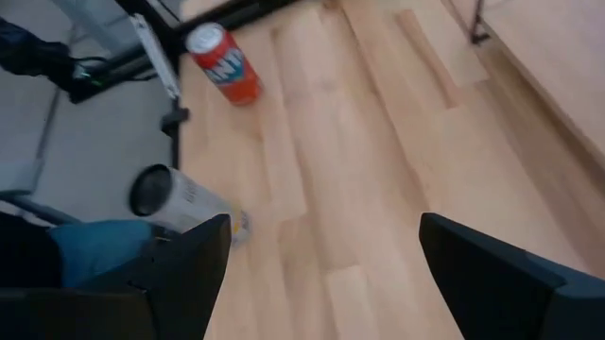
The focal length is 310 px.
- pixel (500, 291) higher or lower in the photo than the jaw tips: Lower.
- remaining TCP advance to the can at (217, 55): 34.9 cm.
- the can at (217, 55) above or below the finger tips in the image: Above.
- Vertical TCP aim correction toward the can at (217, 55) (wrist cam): Up.
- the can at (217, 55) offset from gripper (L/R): Left 12.5 cm.
